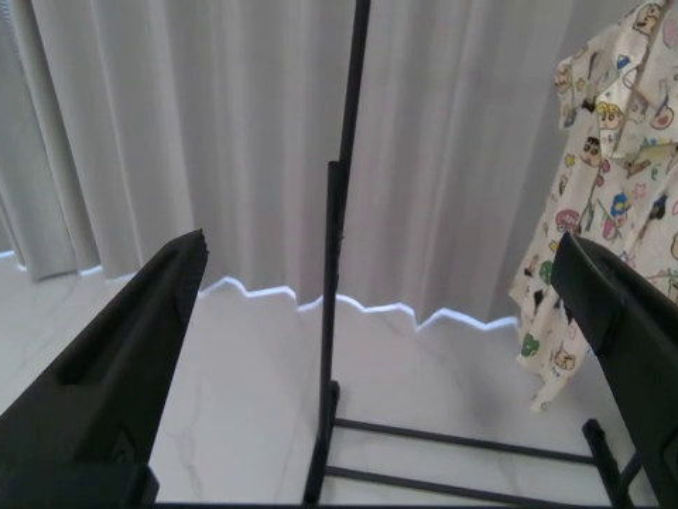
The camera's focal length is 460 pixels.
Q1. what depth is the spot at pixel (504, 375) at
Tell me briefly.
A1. Looks like 141 cm.

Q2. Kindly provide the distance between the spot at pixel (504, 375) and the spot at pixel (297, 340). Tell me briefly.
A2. My estimate is 66 cm.

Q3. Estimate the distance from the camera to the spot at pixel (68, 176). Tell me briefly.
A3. Looks like 149 cm.

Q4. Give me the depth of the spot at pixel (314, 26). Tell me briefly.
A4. Depth: 120 cm.

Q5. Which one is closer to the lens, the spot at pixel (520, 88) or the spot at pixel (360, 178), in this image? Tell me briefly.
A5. The spot at pixel (520, 88) sits closer.

